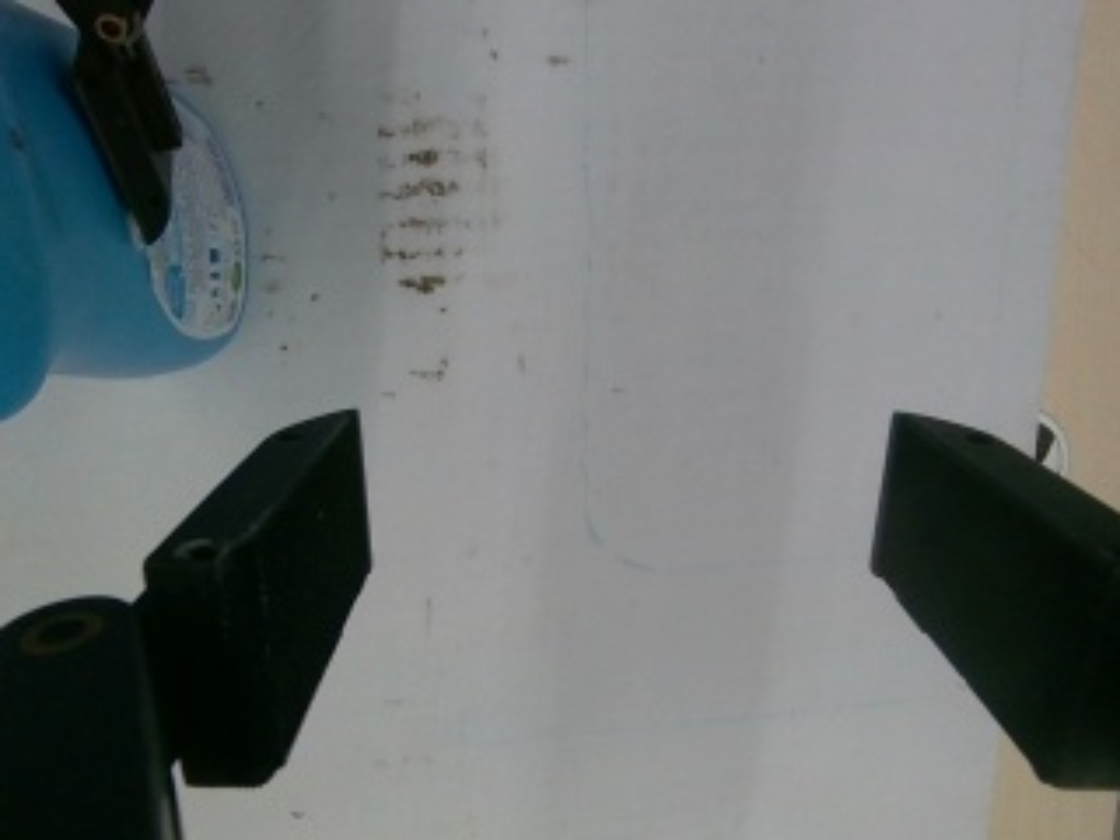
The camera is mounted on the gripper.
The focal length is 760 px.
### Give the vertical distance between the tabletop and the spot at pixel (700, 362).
0 mm

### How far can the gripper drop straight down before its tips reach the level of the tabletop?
185 mm

